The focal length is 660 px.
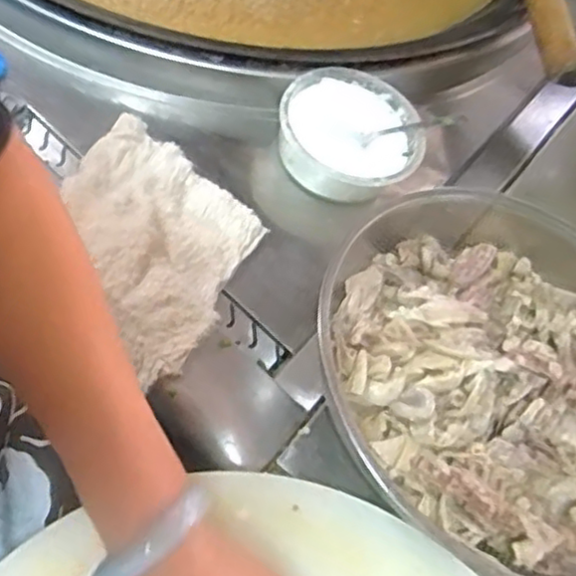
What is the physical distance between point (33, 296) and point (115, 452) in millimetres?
85

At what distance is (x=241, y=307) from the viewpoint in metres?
0.600

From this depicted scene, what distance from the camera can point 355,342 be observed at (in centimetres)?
51.1

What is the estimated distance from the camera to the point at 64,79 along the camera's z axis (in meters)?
0.672

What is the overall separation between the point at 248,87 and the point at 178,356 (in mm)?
315

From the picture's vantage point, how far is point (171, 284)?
21.60 inches

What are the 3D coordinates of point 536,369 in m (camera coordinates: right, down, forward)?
(0.161, 0.050, 0.510)

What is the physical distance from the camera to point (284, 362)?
587mm

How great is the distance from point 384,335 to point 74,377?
26.1 cm

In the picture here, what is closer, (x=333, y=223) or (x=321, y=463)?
(x=321, y=463)

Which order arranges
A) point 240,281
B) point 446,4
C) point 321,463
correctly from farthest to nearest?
1. point 446,4
2. point 240,281
3. point 321,463

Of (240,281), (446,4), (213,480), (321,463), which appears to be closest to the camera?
(213,480)

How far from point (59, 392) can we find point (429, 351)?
0.899ft

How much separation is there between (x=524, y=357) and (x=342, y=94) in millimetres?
292

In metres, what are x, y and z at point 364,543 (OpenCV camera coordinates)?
(0.042, 0.157, 0.466)

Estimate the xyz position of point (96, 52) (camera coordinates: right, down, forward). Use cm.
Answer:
(-19.7, -24.6, 64.3)

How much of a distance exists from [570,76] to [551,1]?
83 millimetres

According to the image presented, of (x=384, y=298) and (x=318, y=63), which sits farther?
(x=318, y=63)

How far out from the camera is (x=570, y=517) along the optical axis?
49.7cm

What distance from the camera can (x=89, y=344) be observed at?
12.49 inches

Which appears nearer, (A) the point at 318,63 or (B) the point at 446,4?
(A) the point at 318,63

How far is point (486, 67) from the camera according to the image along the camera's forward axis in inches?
28.14

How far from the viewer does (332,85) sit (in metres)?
0.654
